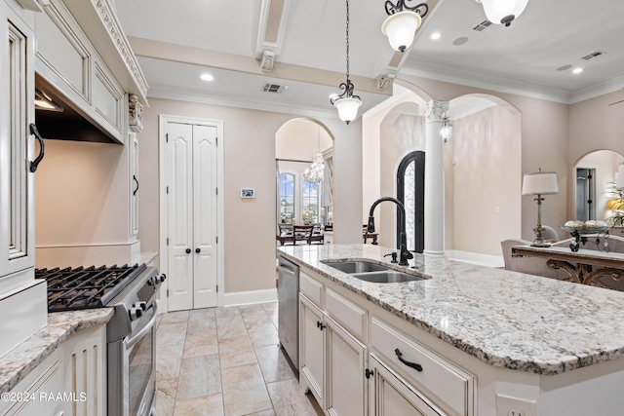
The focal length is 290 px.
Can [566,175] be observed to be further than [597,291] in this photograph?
Yes

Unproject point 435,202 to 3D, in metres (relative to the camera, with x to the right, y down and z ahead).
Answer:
(2.06, -0.10, 4.93)

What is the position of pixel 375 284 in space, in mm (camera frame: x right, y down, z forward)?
(309, 373, 1428)

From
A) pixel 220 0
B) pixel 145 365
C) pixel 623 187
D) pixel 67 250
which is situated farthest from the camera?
pixel 623 187

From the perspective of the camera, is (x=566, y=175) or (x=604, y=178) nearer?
(x=566, y=175)

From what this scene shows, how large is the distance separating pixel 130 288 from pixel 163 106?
310 cm

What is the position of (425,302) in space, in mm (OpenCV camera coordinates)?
(444, 369, 1152)

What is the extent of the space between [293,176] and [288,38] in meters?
5.74

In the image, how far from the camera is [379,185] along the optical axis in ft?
23.1

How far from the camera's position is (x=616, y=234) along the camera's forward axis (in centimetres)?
515

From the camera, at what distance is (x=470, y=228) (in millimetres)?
7297

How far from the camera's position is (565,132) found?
6.09m

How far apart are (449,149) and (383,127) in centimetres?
202

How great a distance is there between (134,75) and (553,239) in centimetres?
628

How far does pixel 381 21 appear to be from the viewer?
328 centimetres

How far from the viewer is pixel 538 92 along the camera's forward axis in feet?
18.8

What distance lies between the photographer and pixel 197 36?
3143 millimetres

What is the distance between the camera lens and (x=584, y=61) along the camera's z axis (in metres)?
4.84

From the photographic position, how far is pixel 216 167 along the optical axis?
13.3 feet

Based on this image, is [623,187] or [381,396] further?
[623,187]

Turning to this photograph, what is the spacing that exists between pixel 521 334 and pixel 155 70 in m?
3.94

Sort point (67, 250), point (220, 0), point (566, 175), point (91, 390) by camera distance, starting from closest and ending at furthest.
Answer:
1. point (91, 390)
2. point (67, 250)
3. point (220, 0)
4. point (566, 175)

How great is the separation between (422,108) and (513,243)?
259 centimetres
